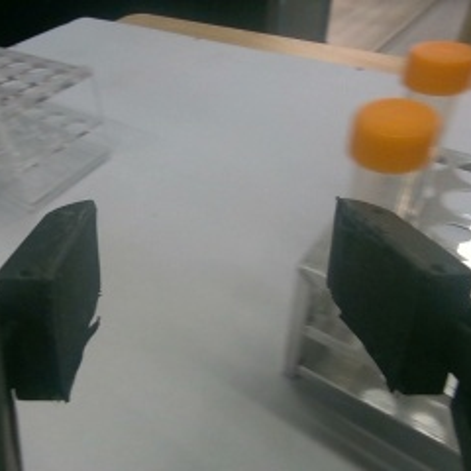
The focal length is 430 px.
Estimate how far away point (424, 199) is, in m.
0.17
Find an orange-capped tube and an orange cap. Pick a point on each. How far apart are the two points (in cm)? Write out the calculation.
Orange-capped tube: at (397, 122), depth ≈ 10.7 cm
Orange cap: at (442, 61), depth ≈ 13.2 cm
Difference across the image ≈ 3.8 cm
Depth difference = 13.2 - 10.7 = 2.5 cm
Total distance = √(difference across the image² + depth difference²) = √(3.8² + 2.5²) = 4.5 cm
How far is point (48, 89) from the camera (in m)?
0.27
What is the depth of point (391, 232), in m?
0.08
